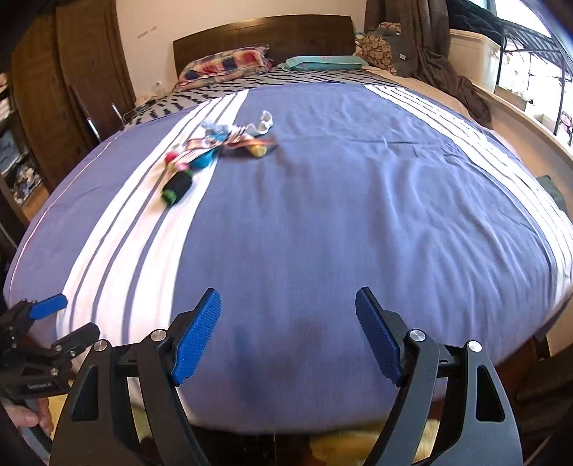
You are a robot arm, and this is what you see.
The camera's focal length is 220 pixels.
What's the distance from my viewpoint to pixel (465, 231)? I need it in m. Leave out the unit. Answer: 0.169
Which is more close to camera, pixel (332, 205) or the black roll at (176, 187)? Answer: pixel (332, 205)
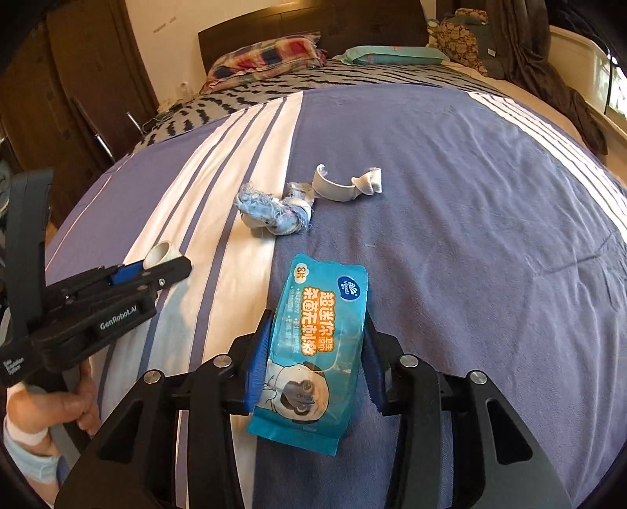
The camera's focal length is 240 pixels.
What's the distance from my viewpoint to the curved white strip at (336, 188)? I need it in m. Leave out the unit. Answer: 0.186
Which is more close to camera, the frayed light blue cloth scrap at (274, 215) or the blue wet-wipe packet at (313, 348)? Answer: blue wet-wipe packet
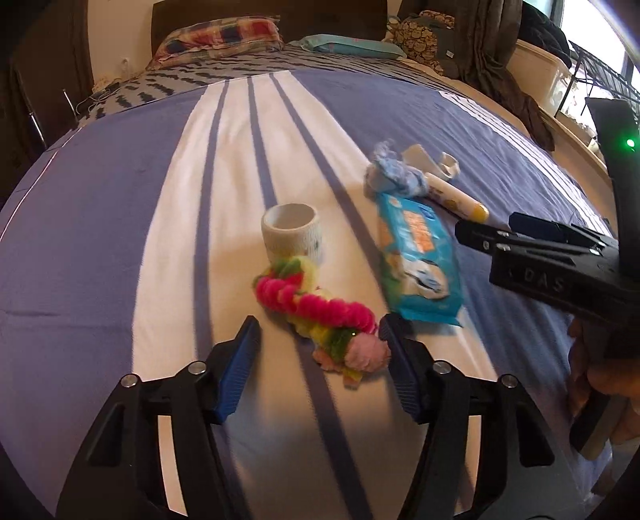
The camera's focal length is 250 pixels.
What's the distance from my viewpoint to the blue-white crumpled wad at (394, 176)? I need it in m. Leave out the unit. Answer: 0.157
